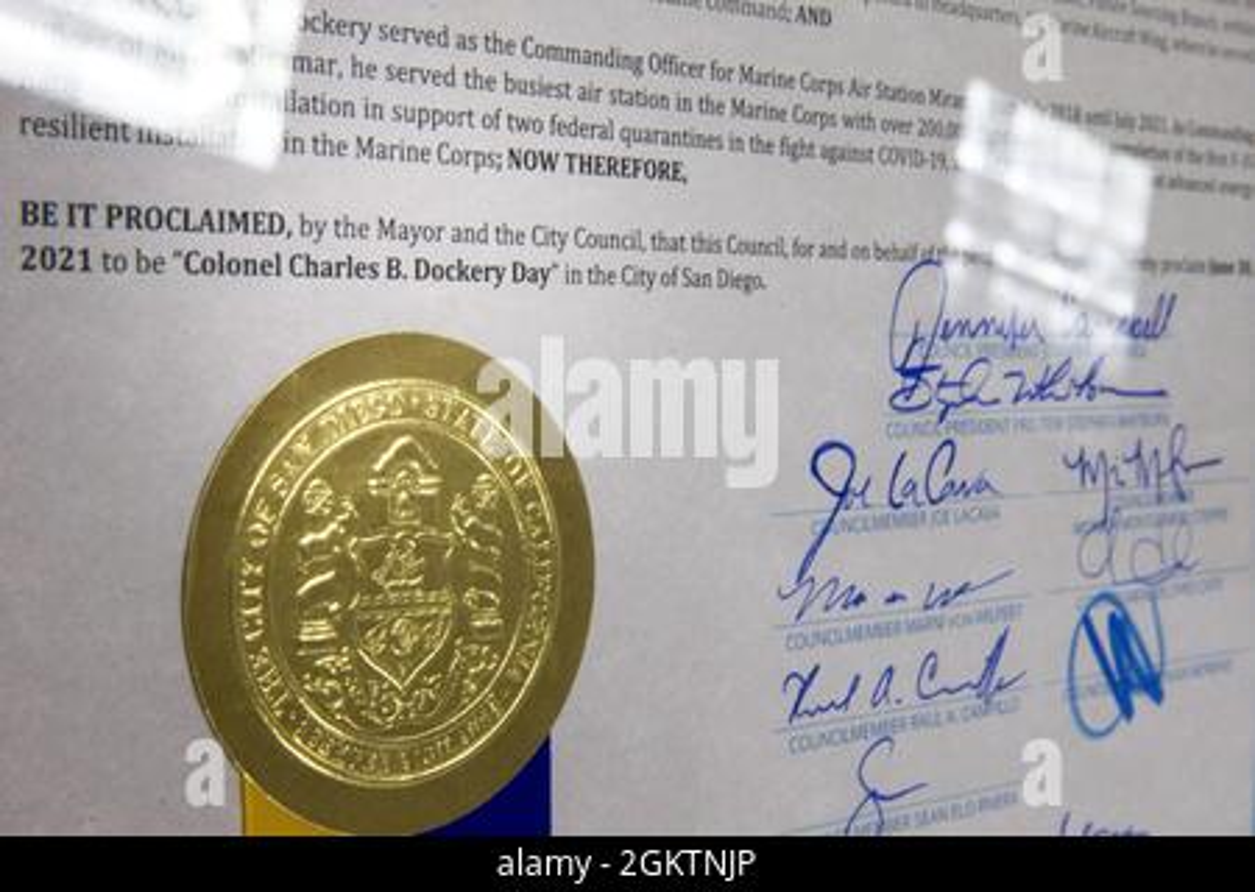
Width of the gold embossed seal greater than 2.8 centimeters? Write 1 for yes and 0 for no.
1

